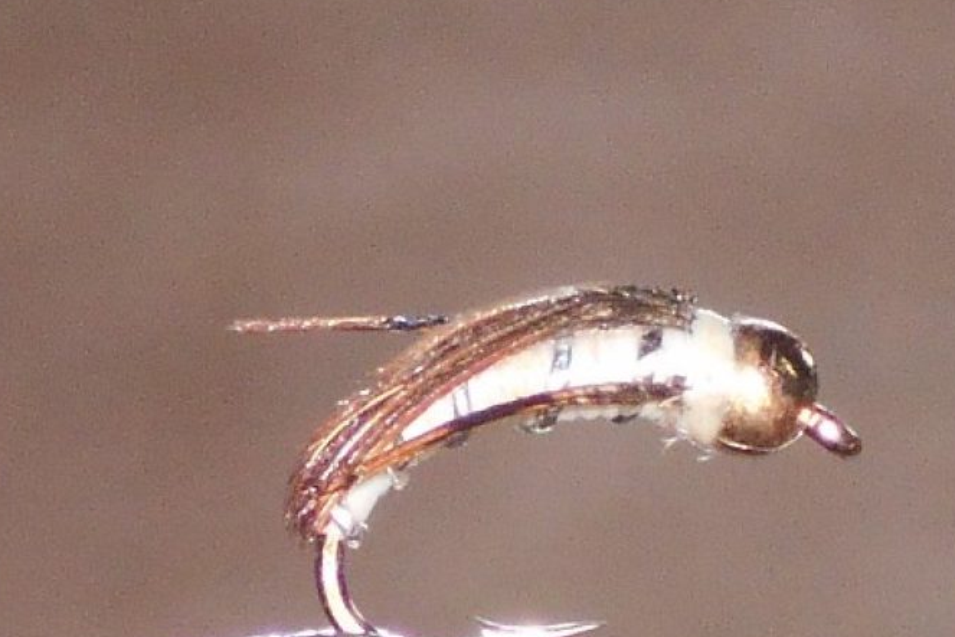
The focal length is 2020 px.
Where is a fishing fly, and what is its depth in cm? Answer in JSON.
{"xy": [543, 394], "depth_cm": 4.2}
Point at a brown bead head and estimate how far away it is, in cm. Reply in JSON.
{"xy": [777, 395], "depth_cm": 4.3}
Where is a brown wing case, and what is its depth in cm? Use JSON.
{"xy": [451, 369], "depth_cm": 4.2}
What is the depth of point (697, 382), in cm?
4.3
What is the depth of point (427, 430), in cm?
4.2
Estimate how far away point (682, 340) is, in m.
0.043
